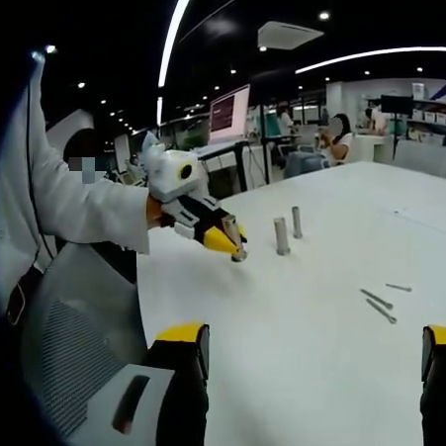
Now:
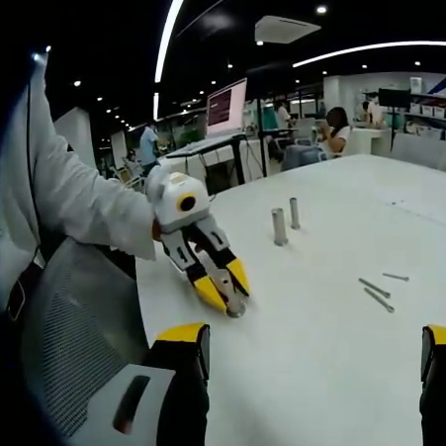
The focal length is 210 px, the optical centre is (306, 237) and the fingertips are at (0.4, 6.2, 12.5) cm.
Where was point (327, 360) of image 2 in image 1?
[328, 369]
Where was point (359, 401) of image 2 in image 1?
[359, 407]
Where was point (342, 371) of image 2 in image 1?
[343, 380]
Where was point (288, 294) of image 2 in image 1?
[289, 303]
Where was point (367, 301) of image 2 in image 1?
[369, 312]
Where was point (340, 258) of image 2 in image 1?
[342, 268]
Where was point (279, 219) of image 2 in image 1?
[281, 228]
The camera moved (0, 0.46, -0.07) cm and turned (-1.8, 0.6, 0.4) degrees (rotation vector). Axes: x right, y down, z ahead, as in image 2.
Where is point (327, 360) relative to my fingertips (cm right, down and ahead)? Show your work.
Same point in image 1: (328, 369)
Lens distortion: too large to triangulate
Estimated depth: about 18.9 cm
Right of the camera: about 2.2 cm
Down from the camera: about 12.7 cm
Offset = (right, down, depth) - fingertips = (2.2, 12.7, 18.9) - (0.4, 6.2, 12.5) = (1.8, 6.5, 6.4) cm
Is that point where the fingertips would close? no
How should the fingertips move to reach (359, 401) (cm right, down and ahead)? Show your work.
Same point in image 1: (359, 407)
Lens distortion: too large to triangulate
Estimated depth: about 14.6 cm
Right of the camera: about 4.9 cm
Down from the camera: about 15.2 cm
Offset = (right, down, depth) - fingertips = (4.9, 15.2, 14.6) - (0.4, 6.2, 12.5) = (4.5, 9.0, 2.1) cm
Is that point where the fingertips would close? no
